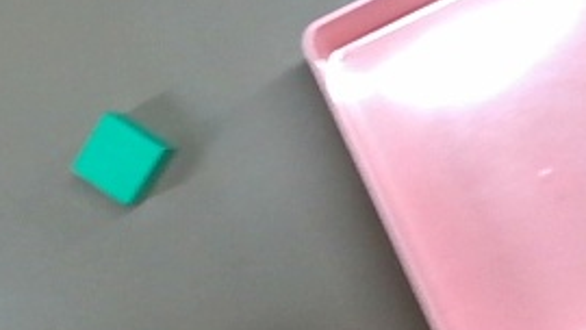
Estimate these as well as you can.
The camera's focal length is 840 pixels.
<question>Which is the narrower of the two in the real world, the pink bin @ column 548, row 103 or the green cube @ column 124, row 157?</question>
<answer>green cube</answer>
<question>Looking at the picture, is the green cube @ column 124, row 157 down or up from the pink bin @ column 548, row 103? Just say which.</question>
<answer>down</answer>
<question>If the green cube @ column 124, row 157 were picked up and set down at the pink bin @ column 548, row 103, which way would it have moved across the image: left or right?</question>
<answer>right</answer>
